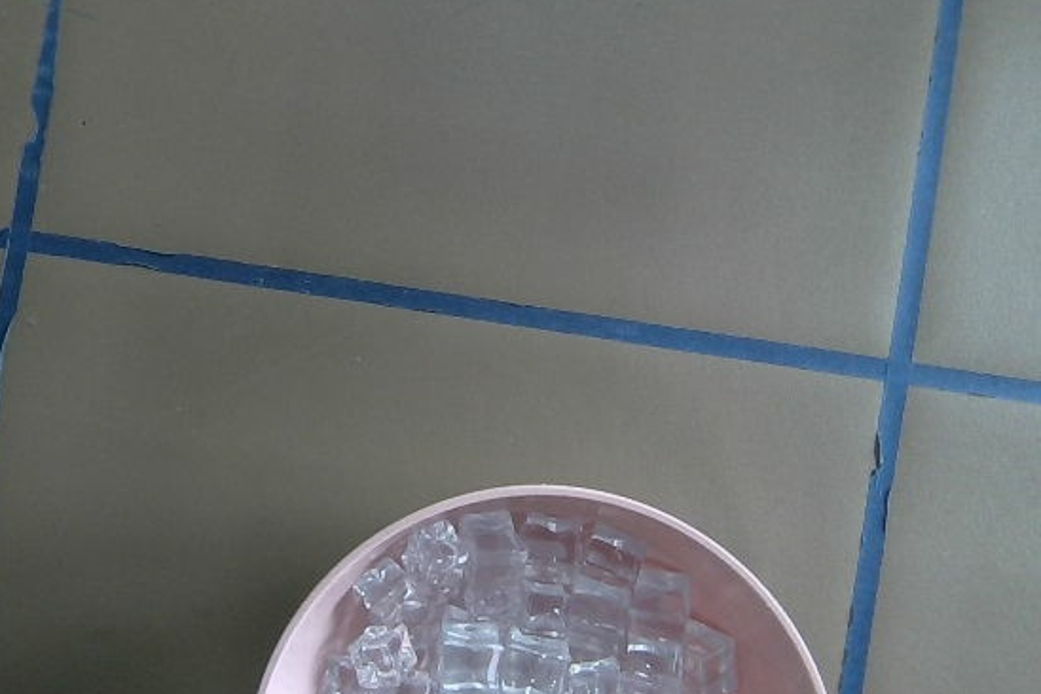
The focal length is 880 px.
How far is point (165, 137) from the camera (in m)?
0.405
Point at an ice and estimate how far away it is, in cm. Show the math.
Position in the image: (382, 655)
Edge pixels: (373, 627), (393, 686)
Apparent size = sqrt((393 - 373)^2 + (686 - 627)^2) = 62 px
Actual size: about 2.4 cm
Distance from the camera = focal length * actual size / apparent size = 880 * 2.4 / 62 = 34.1 cm
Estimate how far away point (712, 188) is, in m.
0.395
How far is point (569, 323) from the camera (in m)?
0.396
